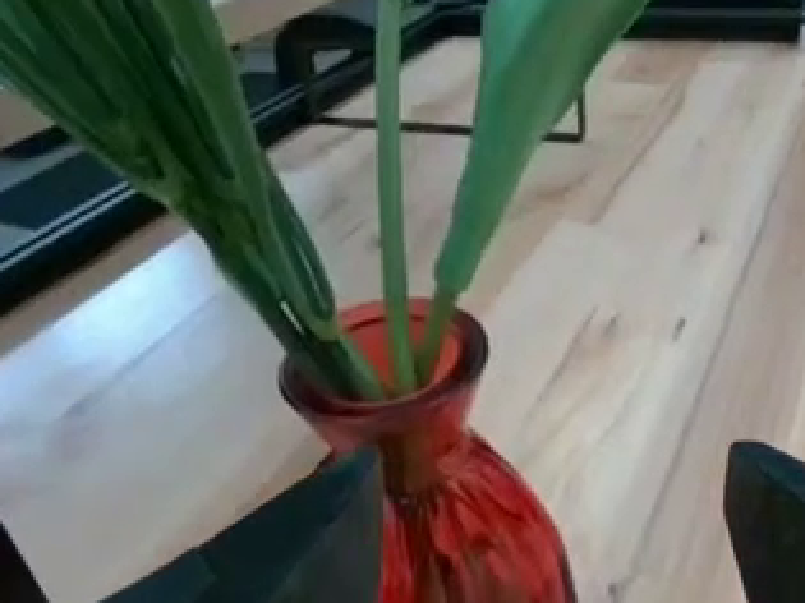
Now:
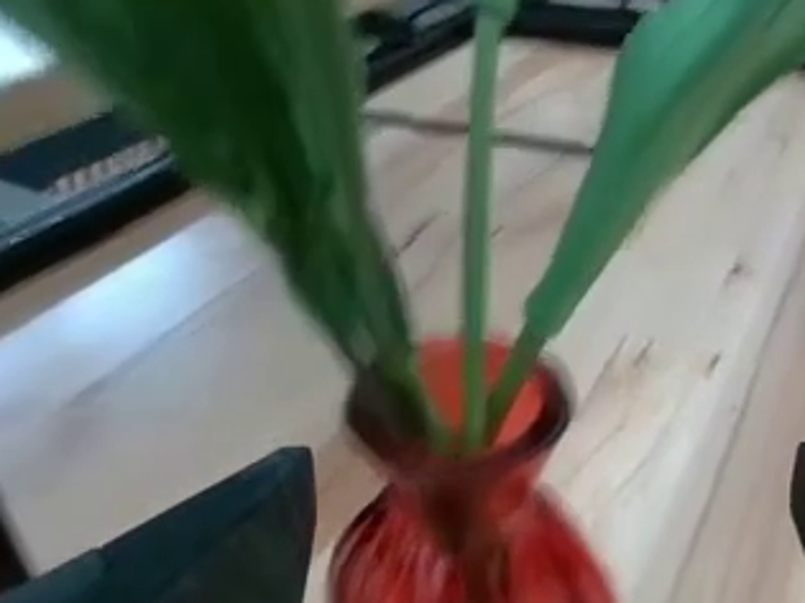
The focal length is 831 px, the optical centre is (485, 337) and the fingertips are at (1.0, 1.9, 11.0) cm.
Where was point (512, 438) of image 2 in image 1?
[434, 383]
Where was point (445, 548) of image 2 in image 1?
[387, 495]
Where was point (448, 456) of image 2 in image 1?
[378, 407]
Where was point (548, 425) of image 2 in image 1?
[466, 367]
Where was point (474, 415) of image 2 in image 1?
[403, 369]
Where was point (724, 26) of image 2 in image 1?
out of view
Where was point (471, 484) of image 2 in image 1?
[402, 432]
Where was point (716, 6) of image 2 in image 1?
out of view
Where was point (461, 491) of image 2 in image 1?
[394, 440]
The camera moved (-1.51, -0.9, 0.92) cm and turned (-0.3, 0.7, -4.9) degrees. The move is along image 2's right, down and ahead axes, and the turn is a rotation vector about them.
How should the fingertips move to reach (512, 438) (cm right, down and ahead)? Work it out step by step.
Match in image 1: (434, 383)
Lens distortion: small
Without the rotation = (434, 383) rotated by (0.3, -0.7, 4.9) degrees = (420, 374)
Shift in x = 420 − 512 = -92 px
Pixels from centre = 420 − 485 = -65 px
Depth = (focal length × move right − pixels from centre × move ahead) / shift = (831 × (-1.51) − (-65) × 0.92) / (-92) = (-1254.81 − (-59.8)) / (-92) = -1195.01 / (-92) = 13.0 cm
Right of the camera = (x − centre x) × depth / focal length = (512 − 485) × 13.0 / 831 = 0.4 cm
Down from the camera = (y − centre y) × depth / focal length = (438 − 337) × 13.0 / 831 = 1.6 cm
Offset = (right, down, depth) − fingertips = (0.4, 1.6, 13.0) − (1.0, 1.9, 11.0) = (-0.6, -0.3, 2.0) cm
Between the fingers? no
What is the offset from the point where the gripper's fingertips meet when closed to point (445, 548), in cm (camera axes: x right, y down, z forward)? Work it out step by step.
Match in image 1: (387, 495)
Lens distortion: small
Without the rotation = (387, 495) rotated by (0.3, -0.7, 4.9) degrees = (364, 481)
Shift in x = 364 − 445 = -81 px
Pixels from centre = 364 − 485 = -121 px
Depth = (focal length × move right − pixels from centre × move ahead) / shift = (831 × (-1.51) − (-121) × 0.92) / (-81) = (-1254.81 − (-111.32)) / (-81) = -1143.49 / (-81) = 14.1 cm
Right of the camera = (x − centre x) × depth / focal length = (445 − 485) × 14.1 / 831 = -0.7 cm
Down from the camera = (y − centre y) × depth / focal length = (548 − 337) × 14.1 / 831 = 3.6 cm
Offset = (right, down, depth) − fingertips = (-0.7, 3.6, 14.1) − (1.0, 1.9, 11.0) = (-1.7, 1.7, 3.1) cm
Between the fingers? no
